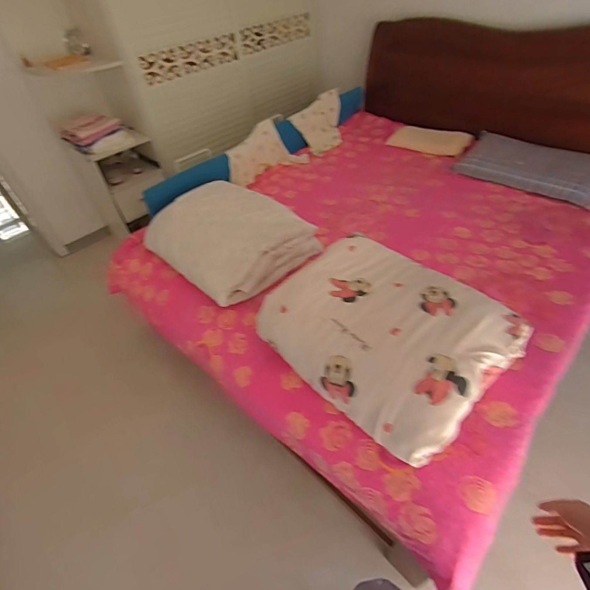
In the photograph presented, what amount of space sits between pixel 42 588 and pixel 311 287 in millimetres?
1338

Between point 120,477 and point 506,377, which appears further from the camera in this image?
point 120,477

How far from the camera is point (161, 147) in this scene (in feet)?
7.84

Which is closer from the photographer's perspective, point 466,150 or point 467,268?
point 467,268

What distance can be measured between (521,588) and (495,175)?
1.82m

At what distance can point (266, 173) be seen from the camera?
2.28 metres

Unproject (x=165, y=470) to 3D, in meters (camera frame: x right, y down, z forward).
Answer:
(-0.505, 0.686, 1.372)

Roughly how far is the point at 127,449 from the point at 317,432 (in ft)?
2.90

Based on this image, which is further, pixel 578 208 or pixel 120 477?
pixel 578 208

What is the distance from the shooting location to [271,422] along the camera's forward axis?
1.21 meters

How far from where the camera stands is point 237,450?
4.812 feet

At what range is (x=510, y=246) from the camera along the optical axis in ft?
5.19

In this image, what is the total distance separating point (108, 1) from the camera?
6.324 ft

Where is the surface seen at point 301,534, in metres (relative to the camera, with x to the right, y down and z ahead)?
(0.025, 0.933, 1.369)

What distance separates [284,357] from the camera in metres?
1.10

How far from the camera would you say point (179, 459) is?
1399 millimetres

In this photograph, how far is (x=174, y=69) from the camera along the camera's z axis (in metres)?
2.27

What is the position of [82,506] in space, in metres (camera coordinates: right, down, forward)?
(-0.773, 0.770, 1.276)

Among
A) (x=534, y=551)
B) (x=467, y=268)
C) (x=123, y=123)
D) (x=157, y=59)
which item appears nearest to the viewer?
(x=534, y=551)

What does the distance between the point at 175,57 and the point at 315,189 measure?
1273 millimetres

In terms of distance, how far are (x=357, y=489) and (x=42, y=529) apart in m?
1.13

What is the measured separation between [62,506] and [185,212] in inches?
48.34

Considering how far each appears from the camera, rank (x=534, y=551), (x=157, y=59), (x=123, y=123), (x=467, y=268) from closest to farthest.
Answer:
1. (x=534, y=551)
2. (x=467, y=268)
3. (x=157, y=59)
4. (x=123, y=123)
